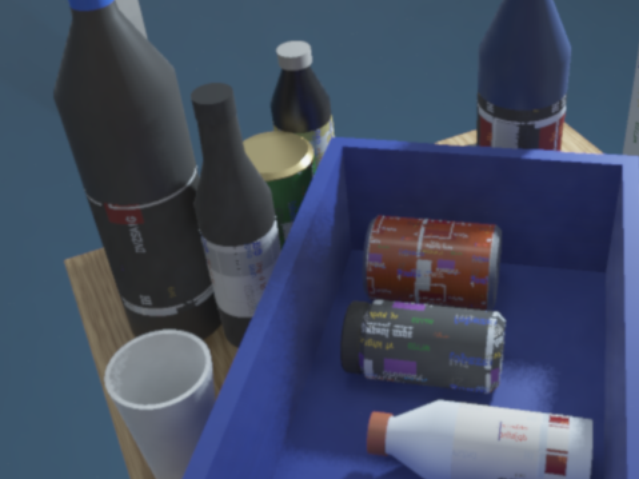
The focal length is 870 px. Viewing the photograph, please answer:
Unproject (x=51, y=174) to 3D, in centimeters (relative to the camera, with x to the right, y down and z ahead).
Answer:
(-71.7, -17.5, 237.7)

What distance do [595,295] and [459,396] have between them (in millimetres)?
167

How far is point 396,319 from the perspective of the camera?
2.176ft

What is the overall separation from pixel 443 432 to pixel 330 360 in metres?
0.158

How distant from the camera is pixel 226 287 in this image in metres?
0.702

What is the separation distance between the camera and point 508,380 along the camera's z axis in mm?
685

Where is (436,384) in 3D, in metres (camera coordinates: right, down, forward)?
(0.090, 0.112, 0.665)

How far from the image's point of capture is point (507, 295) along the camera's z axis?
0.761 meters

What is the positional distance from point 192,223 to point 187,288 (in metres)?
0.059

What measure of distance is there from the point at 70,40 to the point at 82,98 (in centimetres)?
4.0

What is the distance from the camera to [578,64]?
257.7cm

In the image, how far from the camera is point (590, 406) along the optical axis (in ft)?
2.158

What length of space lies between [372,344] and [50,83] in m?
2.365

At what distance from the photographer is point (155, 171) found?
64.6cm

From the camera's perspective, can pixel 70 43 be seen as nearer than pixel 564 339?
Yes

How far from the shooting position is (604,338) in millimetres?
710

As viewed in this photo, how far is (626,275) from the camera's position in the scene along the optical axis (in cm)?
59.7

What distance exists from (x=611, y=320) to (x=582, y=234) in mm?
108

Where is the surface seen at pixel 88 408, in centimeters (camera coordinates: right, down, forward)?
(-44.9, 33.1, 171.6)
